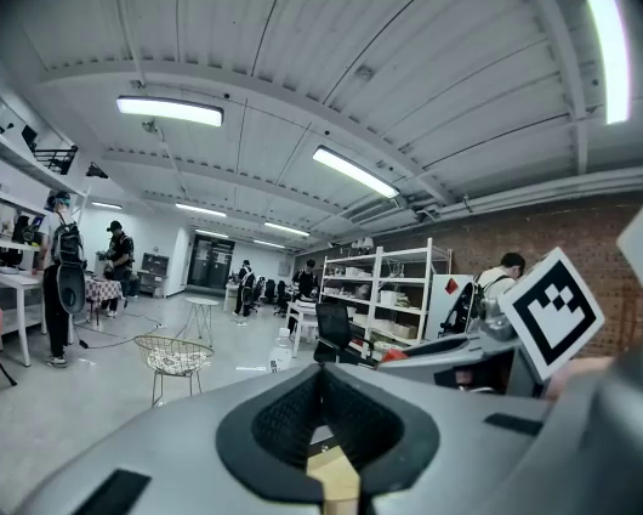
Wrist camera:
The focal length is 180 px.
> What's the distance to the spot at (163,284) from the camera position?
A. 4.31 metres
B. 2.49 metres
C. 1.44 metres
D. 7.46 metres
A.
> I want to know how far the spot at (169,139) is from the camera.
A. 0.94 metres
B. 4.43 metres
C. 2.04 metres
C.
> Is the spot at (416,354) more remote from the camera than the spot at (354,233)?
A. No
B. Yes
A.
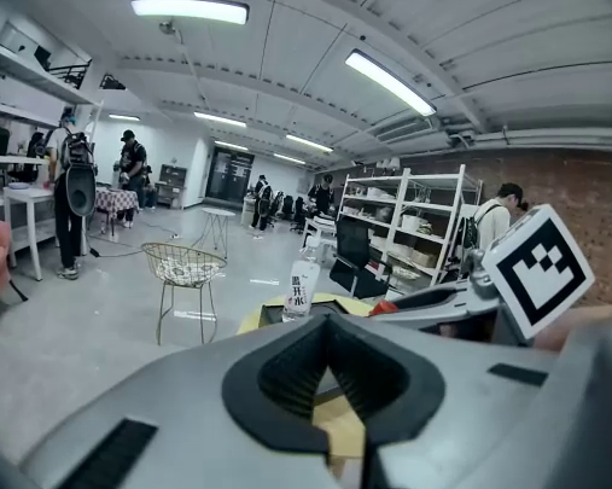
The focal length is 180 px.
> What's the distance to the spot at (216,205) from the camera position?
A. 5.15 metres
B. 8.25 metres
A.
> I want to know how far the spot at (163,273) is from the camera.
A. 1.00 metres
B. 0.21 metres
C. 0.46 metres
A.
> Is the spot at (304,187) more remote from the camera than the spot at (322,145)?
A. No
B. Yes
B.
